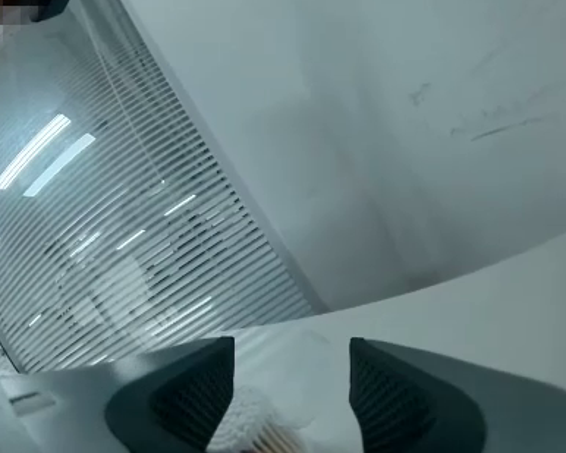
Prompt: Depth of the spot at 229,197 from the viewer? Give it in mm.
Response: Approx. 583 millimeters

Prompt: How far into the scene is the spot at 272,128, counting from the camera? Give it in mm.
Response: Approx. 575 millimeters

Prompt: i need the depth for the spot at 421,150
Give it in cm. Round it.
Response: Approx. 36 centimeters

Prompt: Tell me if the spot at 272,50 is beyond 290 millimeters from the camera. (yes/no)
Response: Yes

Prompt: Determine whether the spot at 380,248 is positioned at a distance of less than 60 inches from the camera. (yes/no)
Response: Yes

